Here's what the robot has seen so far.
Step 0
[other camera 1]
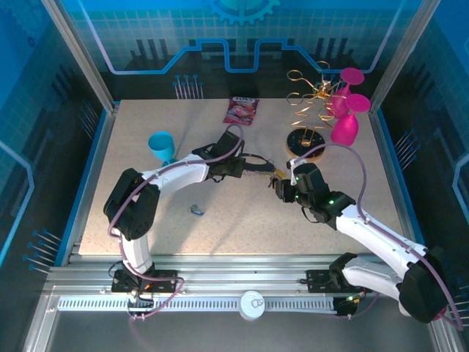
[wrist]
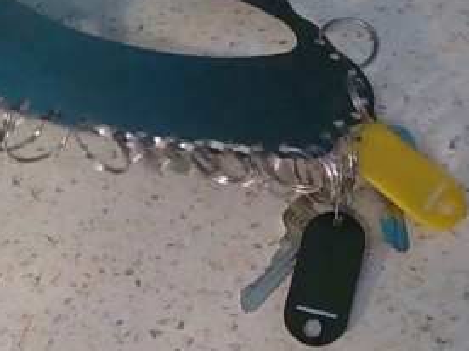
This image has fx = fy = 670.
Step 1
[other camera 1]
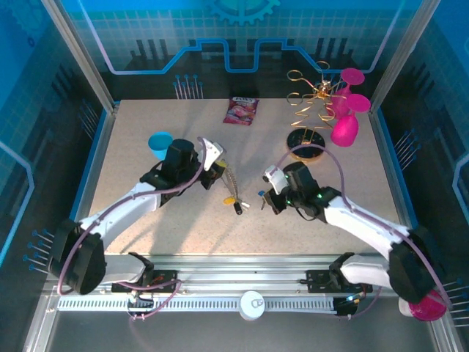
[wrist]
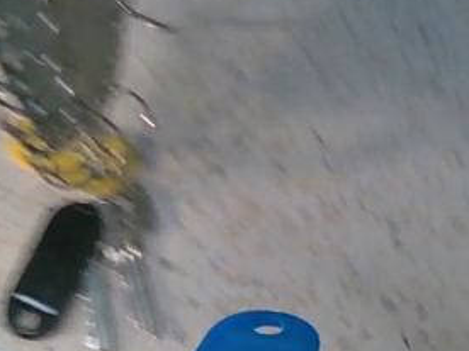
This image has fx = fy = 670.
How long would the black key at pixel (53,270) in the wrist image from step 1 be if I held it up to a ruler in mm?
About 48 mm.
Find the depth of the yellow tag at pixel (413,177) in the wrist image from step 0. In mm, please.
About 226 mm.
